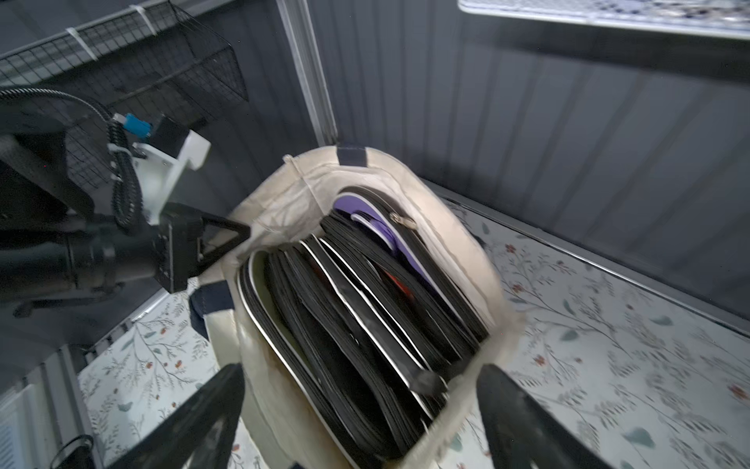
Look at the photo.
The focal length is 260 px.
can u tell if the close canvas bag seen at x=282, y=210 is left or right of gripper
Left.

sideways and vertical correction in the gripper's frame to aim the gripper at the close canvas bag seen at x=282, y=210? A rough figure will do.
4 inches to the left; 2 inches down.

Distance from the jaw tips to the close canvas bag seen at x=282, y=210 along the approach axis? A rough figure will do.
10 inches.

